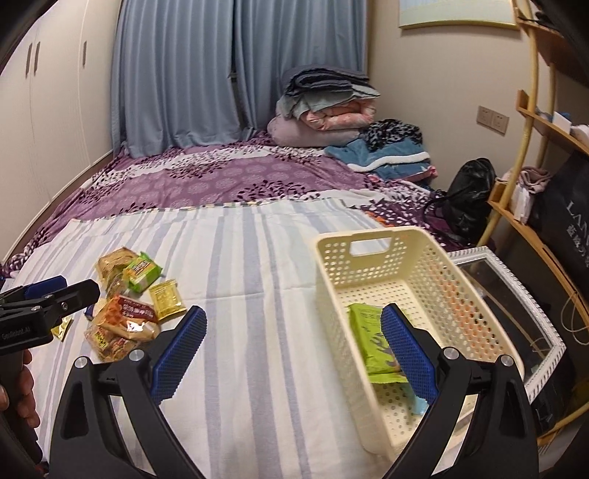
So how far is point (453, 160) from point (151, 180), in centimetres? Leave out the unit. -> 149.5
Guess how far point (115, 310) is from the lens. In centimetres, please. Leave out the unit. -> 22.5
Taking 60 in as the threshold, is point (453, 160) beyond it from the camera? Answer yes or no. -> No.
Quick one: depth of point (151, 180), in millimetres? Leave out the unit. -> 914
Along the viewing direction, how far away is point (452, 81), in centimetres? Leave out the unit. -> 69.7
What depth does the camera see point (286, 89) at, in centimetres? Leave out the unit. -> 106.2
